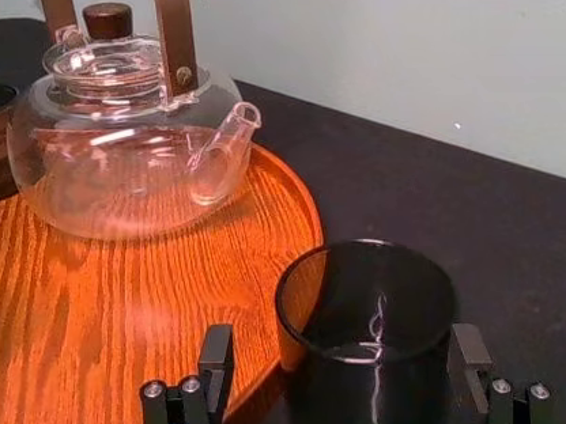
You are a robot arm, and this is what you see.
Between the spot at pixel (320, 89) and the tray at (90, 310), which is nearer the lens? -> tray at (90, 310)
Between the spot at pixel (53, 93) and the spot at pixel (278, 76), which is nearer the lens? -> spot at pixel (53, 93)
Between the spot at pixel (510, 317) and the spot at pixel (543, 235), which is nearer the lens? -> spot at pixel (510, 317)
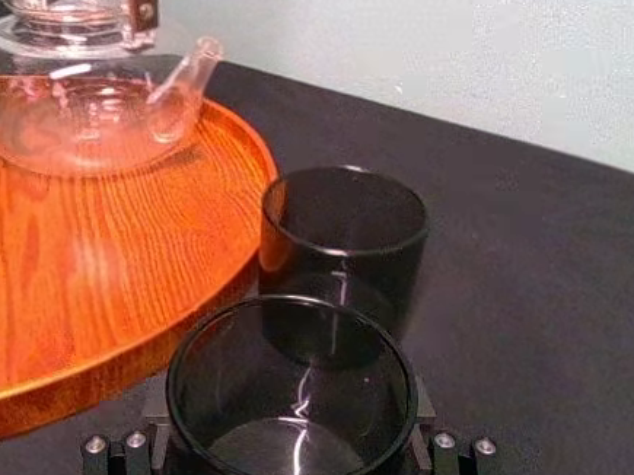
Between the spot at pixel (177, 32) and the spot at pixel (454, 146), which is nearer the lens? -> spot at pixel (177, 32)
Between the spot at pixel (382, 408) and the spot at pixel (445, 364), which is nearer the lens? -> spot at pixel (382, 408)
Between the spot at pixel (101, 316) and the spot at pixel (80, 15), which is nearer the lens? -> spot at pixel (101, 316)
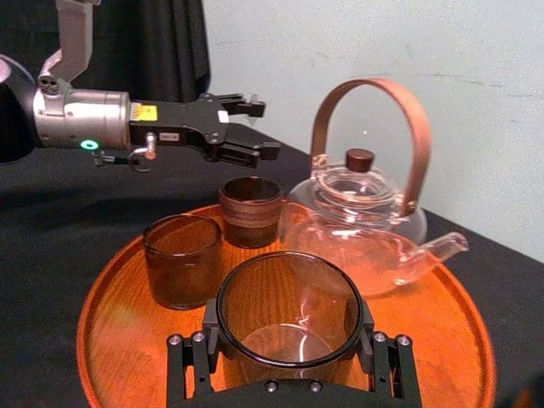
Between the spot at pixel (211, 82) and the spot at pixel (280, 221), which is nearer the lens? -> spot at pixel (280, 221)
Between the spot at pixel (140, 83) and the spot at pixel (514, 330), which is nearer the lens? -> spot at pixel (514, 330)
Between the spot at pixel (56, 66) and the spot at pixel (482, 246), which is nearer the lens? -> spot at pixel (56, 66)
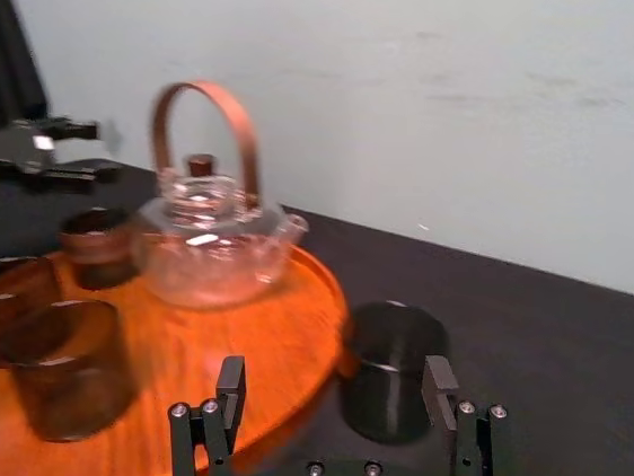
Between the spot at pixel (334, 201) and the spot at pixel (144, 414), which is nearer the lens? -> spot at pixel (144, 414)
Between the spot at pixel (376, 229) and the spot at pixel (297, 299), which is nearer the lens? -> spot at pixel (297, 299)
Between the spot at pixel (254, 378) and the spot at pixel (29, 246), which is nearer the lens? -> spot at pixel (254, 378)
